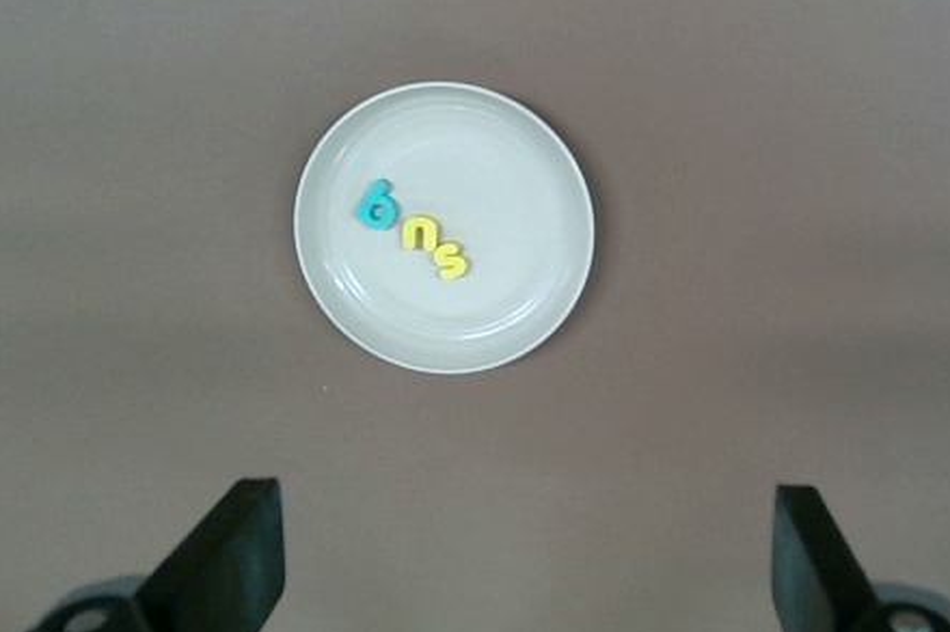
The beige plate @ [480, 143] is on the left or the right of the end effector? left
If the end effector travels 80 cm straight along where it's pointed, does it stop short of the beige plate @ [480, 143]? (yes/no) no
